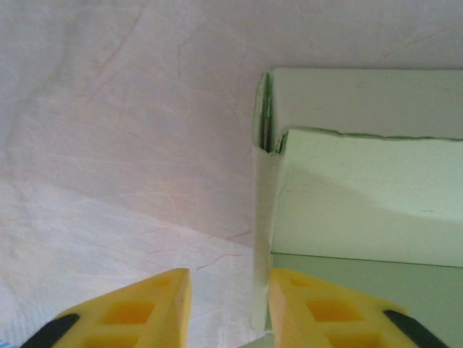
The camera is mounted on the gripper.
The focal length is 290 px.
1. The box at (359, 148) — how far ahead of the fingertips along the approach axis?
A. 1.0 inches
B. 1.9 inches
A
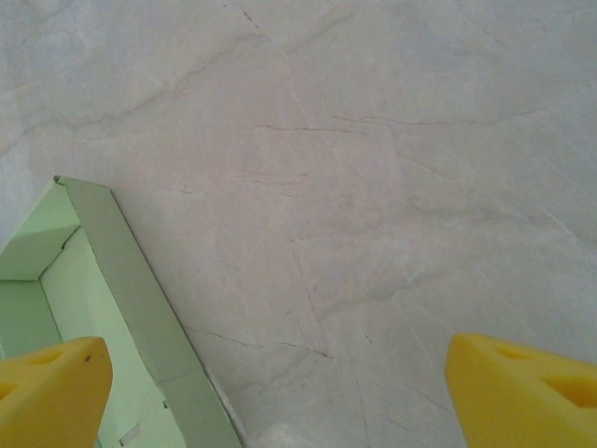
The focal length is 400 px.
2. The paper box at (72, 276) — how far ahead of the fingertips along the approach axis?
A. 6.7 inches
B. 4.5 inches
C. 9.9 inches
A
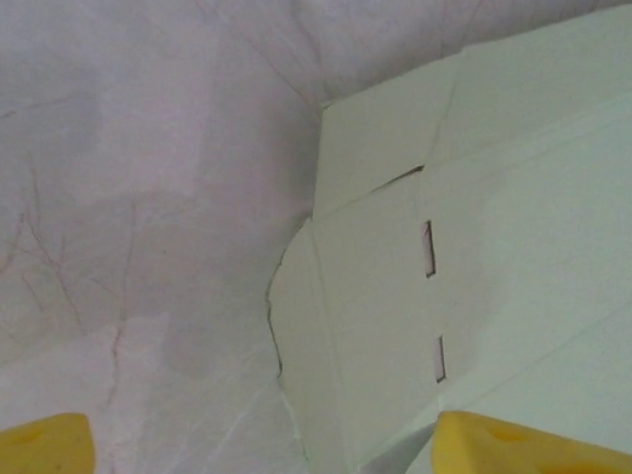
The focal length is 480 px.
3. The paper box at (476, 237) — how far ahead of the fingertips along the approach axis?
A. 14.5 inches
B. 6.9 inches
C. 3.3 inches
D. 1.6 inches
C
